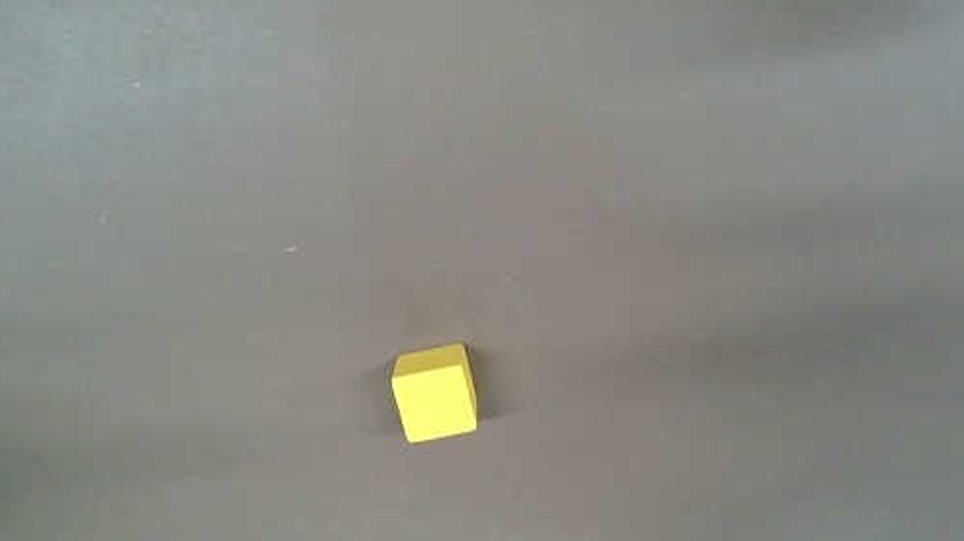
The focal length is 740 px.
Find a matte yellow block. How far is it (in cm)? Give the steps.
Position in the image: (431, 381)
Endpoints: (425, 349), (444, 437)
Size in the image = √((444 − 425)² + (437 − 349)²) = 90 px
Real size ≈ 6.5 cm
Depth = focal length × real size ÷ size in the image = 740 × 6.5 ÷ 90 = 53.4 cm
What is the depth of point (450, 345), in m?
0.542
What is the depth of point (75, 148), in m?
0.499
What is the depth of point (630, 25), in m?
0.477
